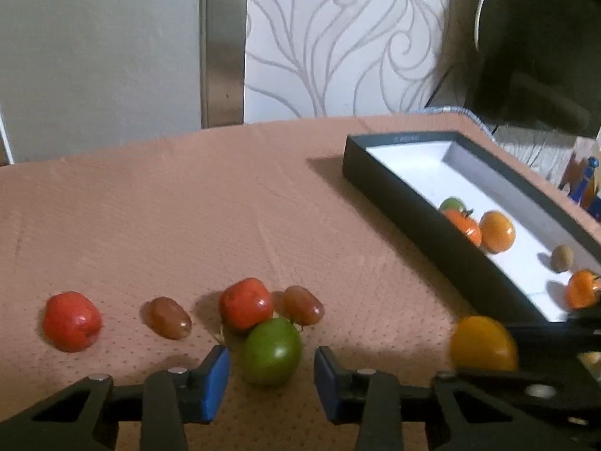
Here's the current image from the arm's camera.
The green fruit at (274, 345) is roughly 0.03 m across.
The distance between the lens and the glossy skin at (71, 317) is 0.17 m.
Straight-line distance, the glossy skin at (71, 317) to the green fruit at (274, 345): 0.11 m.
